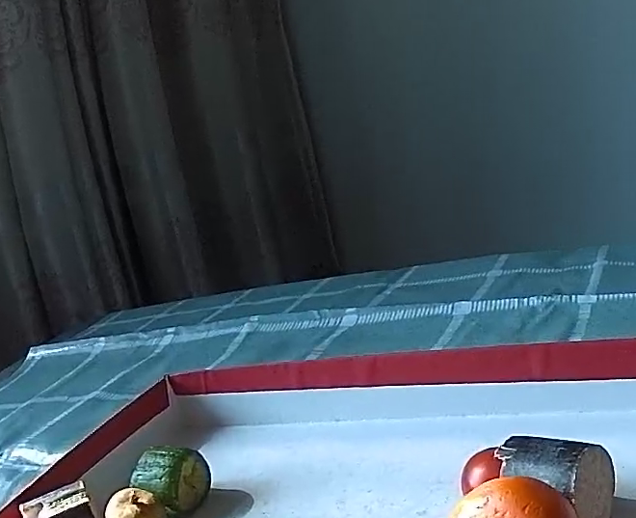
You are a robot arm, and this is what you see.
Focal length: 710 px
Is pixel (258, 496) less than 100 mm away from where the picture was taken? Write 1 for yes and 0 for no.
0
How far into the scene is pixel (567, 242), counting from the camera (millimetres)? Leave out the unit.
1185
How much extra distance from the camera does pixel (258, 134) have compared with pixel (617, 392) (millimetres)? Leave out the unit.
1099
How far away from the viewer does pixel (148, 240) sit (millimetres)? Leave out the unit.
1178
Estimate the distance from the camera to pixel (279, 241). [millimetres] Leave out the unit.
1443
